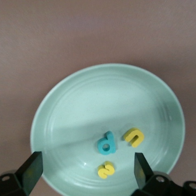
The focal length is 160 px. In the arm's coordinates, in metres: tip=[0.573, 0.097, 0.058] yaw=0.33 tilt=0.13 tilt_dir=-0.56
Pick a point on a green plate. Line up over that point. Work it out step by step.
Green plate: pixel (70, 106)
Where the gripper would land: (88, 132)
Gap right in the picture ~ -0.021 m
Gap up in the picture ~ 0.039 m
Picture right, in the arm's axes = (cos(yaw), sin(yaw)) = (cos(0.33), sin(0.33)) = (0.946, 0.324)
Picture up, in the arm's axes = (-sin(yaw), cos(yaw)) = (-0.324, 0.946)
Move = gap right * picture right + gap up * picture up = -0.021 * (0.946, 0.324) + 0.039 * (-0.324, 0.946) = (-0.033, 0.030) m
Goal = tip + move = (0.573, 0.097) + (-0.033, 0.030) = (0.540, 0.127) m
Distance to move = sqrt((-0.033)**2 + 0.030**2) = 0.045 m
Lined up before moving (within 0.02 m)? 0.045 >= 0.02, so no
